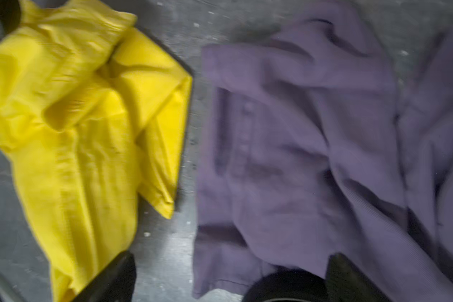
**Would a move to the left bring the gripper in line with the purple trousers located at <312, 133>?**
no

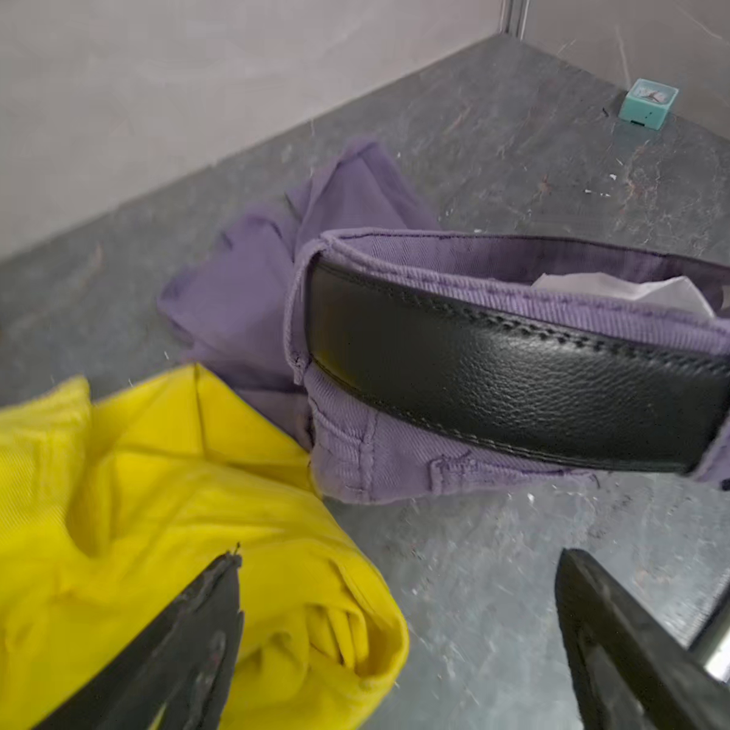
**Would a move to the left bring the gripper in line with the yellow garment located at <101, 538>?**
yes

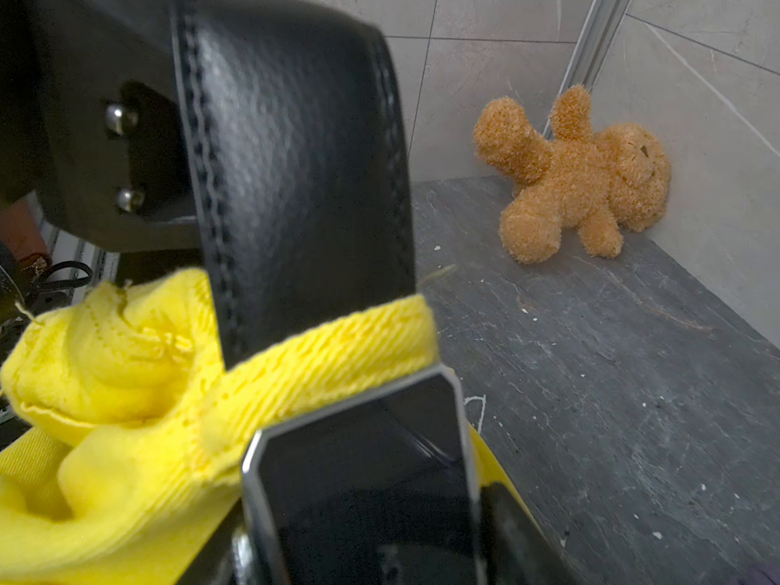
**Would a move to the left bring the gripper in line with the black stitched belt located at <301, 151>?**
yes

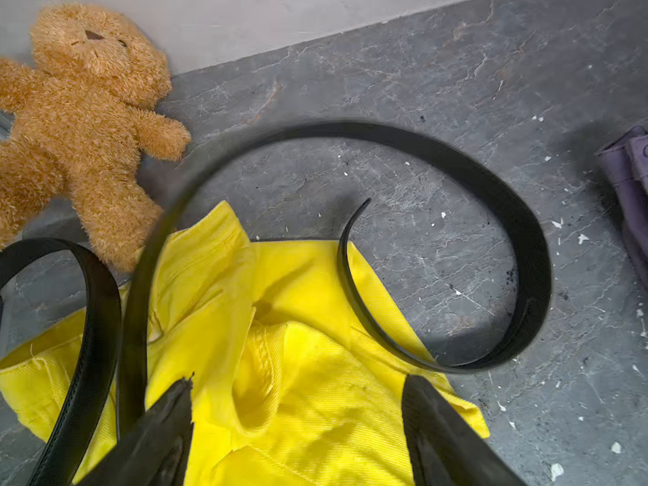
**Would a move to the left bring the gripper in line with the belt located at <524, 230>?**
no

